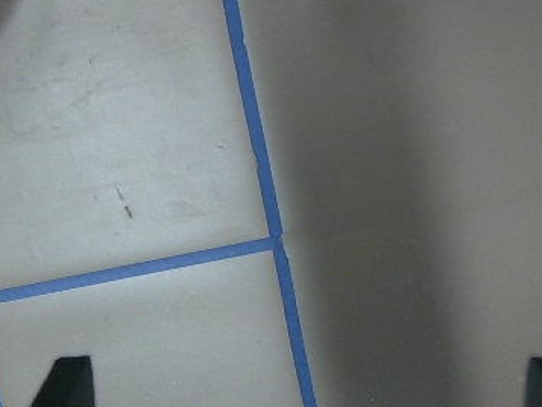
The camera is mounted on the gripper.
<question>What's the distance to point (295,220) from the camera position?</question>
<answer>0.506 meters.</answer>
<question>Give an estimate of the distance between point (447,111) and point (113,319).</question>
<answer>0.283 meters.</answer>
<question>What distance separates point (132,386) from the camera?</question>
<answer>0.541 meters.</answer>
